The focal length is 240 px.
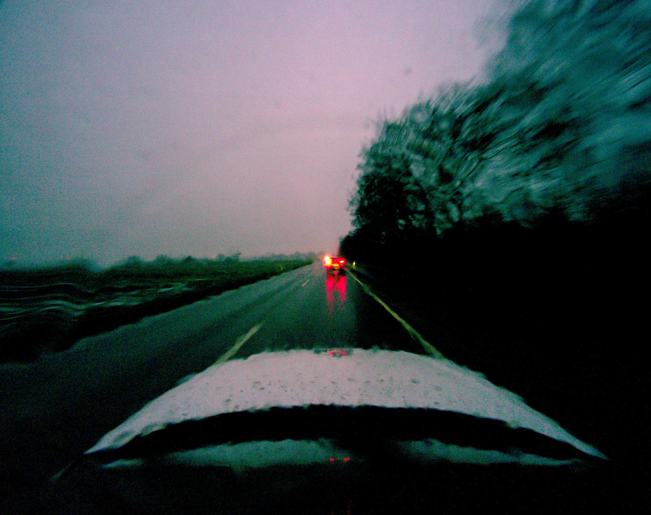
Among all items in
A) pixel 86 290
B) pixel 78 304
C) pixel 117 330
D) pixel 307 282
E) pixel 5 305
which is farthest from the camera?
pixel 86 290

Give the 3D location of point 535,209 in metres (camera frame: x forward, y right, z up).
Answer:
(10.01, 8.45, 1.88)

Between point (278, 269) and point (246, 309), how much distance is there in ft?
70.2

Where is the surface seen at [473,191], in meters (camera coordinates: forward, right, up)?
(12.46, 7.32, 3.27)

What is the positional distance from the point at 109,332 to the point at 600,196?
41.5 ft

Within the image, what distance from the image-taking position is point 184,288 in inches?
939

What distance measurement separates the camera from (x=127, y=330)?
19.8 feet

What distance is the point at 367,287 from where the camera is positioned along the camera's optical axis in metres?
11.9

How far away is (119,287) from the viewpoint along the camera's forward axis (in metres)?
26.1

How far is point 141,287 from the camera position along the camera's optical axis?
83.6 feet

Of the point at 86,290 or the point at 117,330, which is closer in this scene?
the point at 117,330

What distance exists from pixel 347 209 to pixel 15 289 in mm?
39053

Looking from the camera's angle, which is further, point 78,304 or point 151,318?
point 78,304

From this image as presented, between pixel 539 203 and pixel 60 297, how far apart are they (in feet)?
110

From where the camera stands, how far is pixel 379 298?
8714 millimetres

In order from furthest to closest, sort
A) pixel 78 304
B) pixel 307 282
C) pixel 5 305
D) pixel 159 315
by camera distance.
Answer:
pixel 5 305, pixel 78 304, pixel 307 282, pixel 159 315

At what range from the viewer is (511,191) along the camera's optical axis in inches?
386

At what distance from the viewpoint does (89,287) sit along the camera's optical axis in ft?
91.3

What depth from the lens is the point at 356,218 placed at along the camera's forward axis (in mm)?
36235

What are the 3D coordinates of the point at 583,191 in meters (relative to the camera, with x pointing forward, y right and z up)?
(7.21, 7.51, 1.88)

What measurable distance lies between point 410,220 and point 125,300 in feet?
82.3

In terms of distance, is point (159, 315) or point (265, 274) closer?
point (159, 315)

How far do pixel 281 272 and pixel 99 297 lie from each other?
15.8 meters
